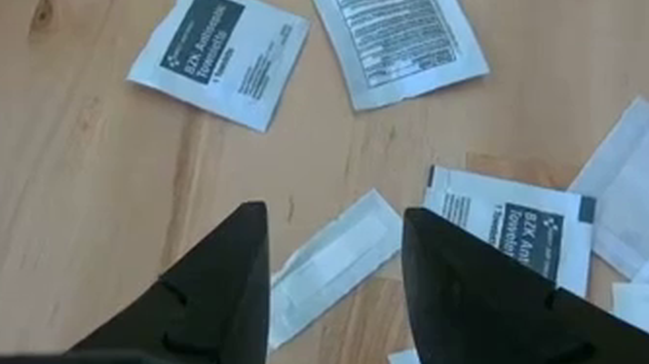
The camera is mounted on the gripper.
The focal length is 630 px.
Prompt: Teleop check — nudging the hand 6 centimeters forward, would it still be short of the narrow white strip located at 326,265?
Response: Yes.

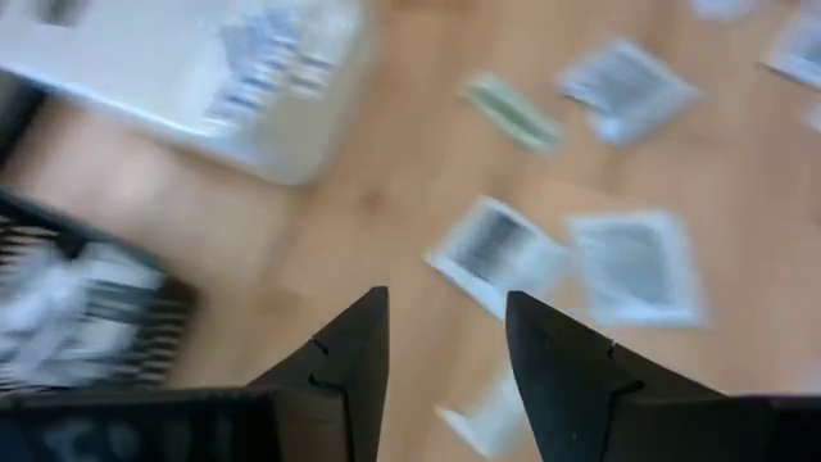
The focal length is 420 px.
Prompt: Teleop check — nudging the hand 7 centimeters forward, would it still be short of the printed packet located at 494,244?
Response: Yes.

